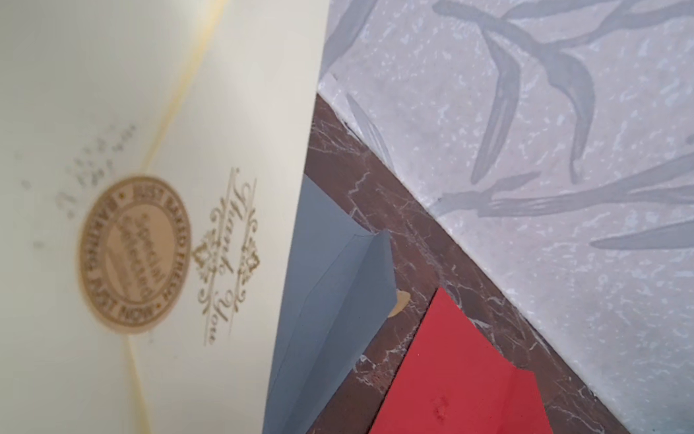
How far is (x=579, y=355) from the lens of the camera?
0.567 m

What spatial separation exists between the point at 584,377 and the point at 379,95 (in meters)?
0.413

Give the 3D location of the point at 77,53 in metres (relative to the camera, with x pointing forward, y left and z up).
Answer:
(0.061, 0.037, 0.021)

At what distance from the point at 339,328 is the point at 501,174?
11.03 inches

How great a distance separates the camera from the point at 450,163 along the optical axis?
0.535 meters

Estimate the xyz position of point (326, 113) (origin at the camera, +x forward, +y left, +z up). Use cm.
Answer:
(49.9, 2.6, 10.0)

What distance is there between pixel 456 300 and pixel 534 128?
0.178 m

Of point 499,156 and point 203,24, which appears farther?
point 499,156

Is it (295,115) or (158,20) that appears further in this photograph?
(295,115)

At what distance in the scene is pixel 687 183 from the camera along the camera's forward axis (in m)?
0.463

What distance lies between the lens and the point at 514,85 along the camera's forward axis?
48.1 cm

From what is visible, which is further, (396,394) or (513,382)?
(513,382)

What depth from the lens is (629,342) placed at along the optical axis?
0.543 meters

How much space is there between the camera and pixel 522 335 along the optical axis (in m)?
0.506

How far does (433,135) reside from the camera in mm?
529

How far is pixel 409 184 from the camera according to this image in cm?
55.9

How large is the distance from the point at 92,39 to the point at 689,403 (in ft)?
2.260
